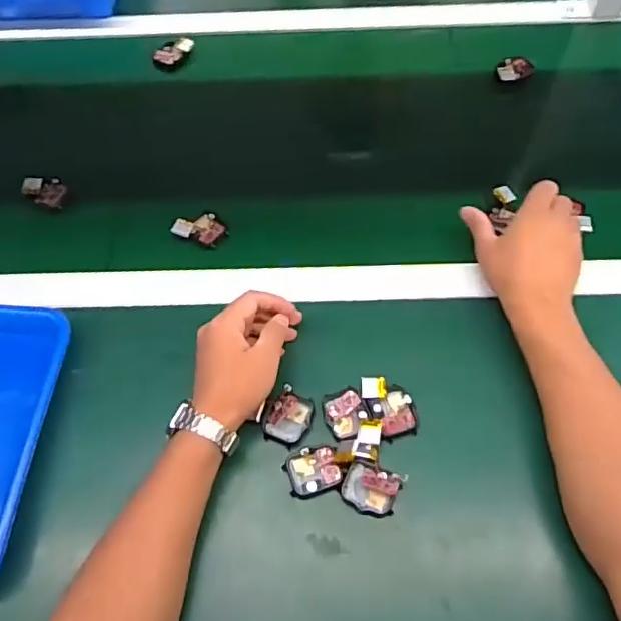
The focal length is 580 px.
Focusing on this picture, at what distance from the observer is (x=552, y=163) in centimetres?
94.3

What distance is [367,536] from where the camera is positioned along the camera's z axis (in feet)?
1.514

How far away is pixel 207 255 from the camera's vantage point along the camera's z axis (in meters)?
0.600

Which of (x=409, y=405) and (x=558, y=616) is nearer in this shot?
(x=558, y=616)

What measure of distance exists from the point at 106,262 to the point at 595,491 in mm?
488

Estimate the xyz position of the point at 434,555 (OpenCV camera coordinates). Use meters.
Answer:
(0.097, 0.192, 0.451)

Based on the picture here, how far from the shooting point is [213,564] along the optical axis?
459 mm

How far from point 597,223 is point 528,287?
1.189 ft

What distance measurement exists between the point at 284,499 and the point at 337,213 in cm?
30.7

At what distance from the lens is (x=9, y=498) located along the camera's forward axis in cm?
45.6

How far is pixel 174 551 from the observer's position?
42.6cm

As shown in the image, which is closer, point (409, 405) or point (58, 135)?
point (409, 405)

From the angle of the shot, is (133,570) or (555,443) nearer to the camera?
(133,570)

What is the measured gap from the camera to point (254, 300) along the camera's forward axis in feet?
1.635

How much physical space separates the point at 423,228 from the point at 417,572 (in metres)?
0.346

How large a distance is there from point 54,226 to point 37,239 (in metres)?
0.023

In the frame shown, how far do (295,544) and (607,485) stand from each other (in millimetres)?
243

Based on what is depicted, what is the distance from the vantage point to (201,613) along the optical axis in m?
0.441

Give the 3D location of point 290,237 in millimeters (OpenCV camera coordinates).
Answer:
(-21, -78, 620)

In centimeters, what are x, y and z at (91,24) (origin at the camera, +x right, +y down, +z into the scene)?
(-30.2, -39.5, 79.4)

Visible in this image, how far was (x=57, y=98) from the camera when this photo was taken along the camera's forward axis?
2.137 ft

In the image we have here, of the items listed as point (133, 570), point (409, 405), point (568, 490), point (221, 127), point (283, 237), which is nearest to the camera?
point (133, 570)

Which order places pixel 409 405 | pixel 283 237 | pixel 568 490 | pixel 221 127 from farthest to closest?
pixel 221 127 → pixel 283 237 → pixel 409 405 → pixel 568 490
